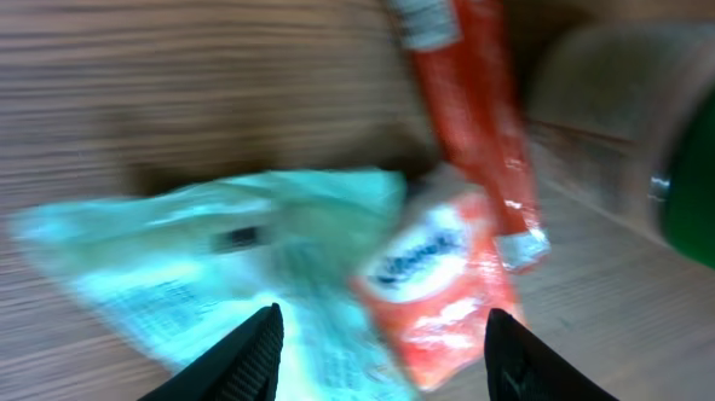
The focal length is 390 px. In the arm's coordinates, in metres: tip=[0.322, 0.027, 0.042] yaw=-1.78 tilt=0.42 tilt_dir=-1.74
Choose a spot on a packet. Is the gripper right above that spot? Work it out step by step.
Packet: pixel (431, 282)
Going straight down, the gripper lands at: (338, 252)
Offset right in the image ≈ 0.027 m
Offset up in the image ≈ -0.012 m
Image right, in the arm's axes = (cos(yaw), sin(yaw)) = (cos(-1.78), sin(-1.78)) = (-0.208, -0.978)
Image up, in the arm's axes = (-sin(yaw), cos(yaw)) = (0.978, -0.208)
Move = offset right * image right + offset up * image up = 0.027 * (-0.208, -0.978) + (-0.012) * (0.978, -0.208) = (-0.017, -0.024) m
New position = tip + move = (0.322, 0.027) + (-0.017, -0.024) = (0.305, 0.003) m
Length of the move = sqrt((-0.017)^2 + (-0.024)^2) = 0.029 m
Lined up (within 0.02 m)? 0.029 >= 0.02, so no
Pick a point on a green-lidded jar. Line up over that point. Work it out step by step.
Green-lidded jar: pixel (651, 97)
Going straight down, the gripper lands at: (338, 252)
Offset right in the image ≈ 0.074 m
Offset up in the image ≈ 0.050 m
Image right, in the arm's axes = (cos(yaw), sin(yaw)) = (cos(-1.78), sin(-1.78)) = (-0.208, -0.978)
Image up, in the arm's axes = (-sin(yaw), cos(yaw)) = (0.978, -0.208)
Move = offset right * image right + offset up * image up = 0.074 * (-0.208, -0.978) + 0.050 * (0.978, -0.208) = (0.034, -0.083) m
New position = tip + move = (0.322, 0.027) + (0.034, -0.083) = (0.356, -0.056) m
Length of the move = sqrt(0.034^2 + (-0.083)^2) = 0.090 m
Lined up to begin with (within 0.02 m)? 0.090 >= 0.02, so no
